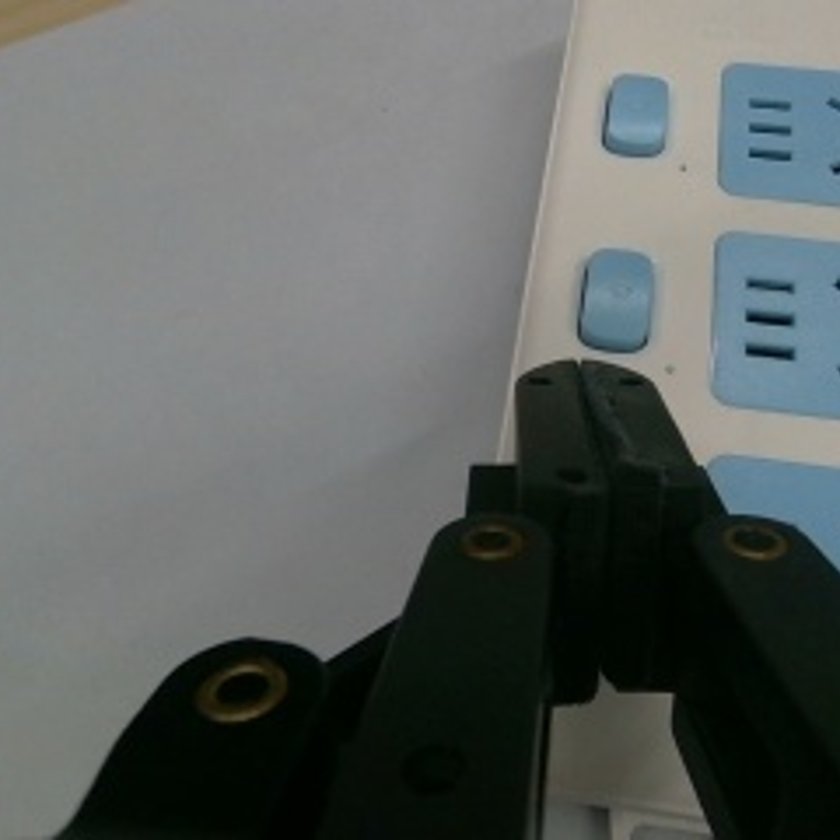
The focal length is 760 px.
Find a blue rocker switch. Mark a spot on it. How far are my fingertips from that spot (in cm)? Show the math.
Where the fingertips would meet: at (593, 434), depth ≈ 11.2 cm
Blue rocker switch: at (614, 299), depth ≈ 12.3 cm
Ahead = object depth − fingertip depth = 12.3 − 11.2 = 1.1 cm
Right of the fingertips ≈ 0.4 cm
Down from the fingertips ≈ -2.2 cm
Total distance = √(ahead² + right² + down²) = √(1.1² + 0.4² + (-2.2)²) = 2.5 cm
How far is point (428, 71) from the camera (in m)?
0.192
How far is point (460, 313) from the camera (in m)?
0.161
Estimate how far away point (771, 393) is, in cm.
11.8
